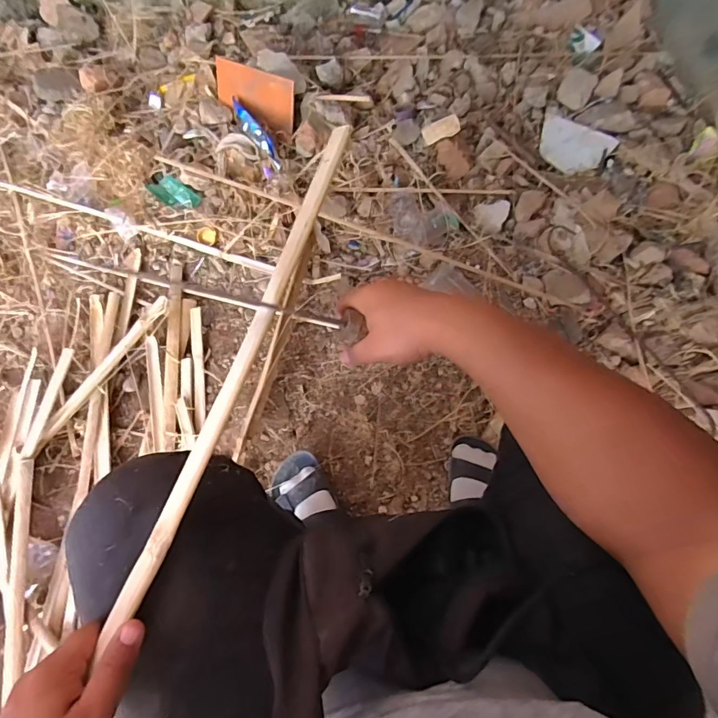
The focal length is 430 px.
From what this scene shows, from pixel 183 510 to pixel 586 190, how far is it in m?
0.977

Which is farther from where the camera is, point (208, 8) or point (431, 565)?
point (208, 8)

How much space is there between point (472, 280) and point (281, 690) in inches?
30.65

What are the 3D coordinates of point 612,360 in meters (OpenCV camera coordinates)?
(0.470, 0.004, 0.797)

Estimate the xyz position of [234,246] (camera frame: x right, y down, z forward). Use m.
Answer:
(-0.264, -0.238, 0.913)

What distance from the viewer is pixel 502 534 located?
1.236 ft

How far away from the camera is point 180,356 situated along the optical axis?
2.800ft

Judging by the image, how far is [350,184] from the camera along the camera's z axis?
92.8 centimetres

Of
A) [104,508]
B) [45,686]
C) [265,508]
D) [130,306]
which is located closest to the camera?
[45,686]

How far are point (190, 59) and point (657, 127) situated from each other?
1125mm

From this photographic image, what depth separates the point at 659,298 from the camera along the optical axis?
0.796 metres

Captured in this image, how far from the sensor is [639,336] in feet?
2.628

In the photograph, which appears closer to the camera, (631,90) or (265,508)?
(265,508)

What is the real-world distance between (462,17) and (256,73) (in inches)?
22.43

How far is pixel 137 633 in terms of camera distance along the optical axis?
32.4cm

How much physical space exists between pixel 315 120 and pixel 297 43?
34.7 centimetres

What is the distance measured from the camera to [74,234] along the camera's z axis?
37.20 inches

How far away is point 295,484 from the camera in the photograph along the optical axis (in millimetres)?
724

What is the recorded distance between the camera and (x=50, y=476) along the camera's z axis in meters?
0.810

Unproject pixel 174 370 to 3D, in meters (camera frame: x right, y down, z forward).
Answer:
(-0.362, 0.022, 0.843)

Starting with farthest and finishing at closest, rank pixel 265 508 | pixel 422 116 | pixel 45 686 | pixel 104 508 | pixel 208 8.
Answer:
pixel 208 8, pixel 422 116, pixel 265 508, pixel 104 508, pixel 45 686

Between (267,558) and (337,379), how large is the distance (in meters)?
0.462

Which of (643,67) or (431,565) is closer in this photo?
(431,565)
